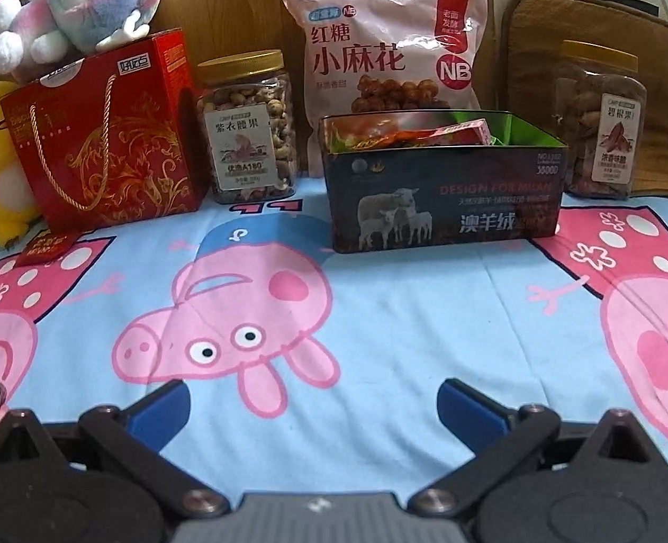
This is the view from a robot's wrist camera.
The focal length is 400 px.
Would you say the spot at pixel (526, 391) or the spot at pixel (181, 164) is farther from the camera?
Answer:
The spot at pixel (181, 164)
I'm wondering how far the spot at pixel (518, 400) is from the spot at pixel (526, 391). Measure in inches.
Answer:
0.3 inches
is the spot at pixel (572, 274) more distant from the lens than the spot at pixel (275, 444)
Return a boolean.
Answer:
True
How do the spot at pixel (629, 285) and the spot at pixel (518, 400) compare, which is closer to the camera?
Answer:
The spot at pixel (518, 400)
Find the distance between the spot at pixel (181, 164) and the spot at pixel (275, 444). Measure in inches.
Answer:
11.7 inches
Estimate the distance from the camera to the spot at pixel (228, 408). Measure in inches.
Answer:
8.0 inches
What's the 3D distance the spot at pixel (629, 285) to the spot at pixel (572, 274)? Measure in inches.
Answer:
2.1 inches
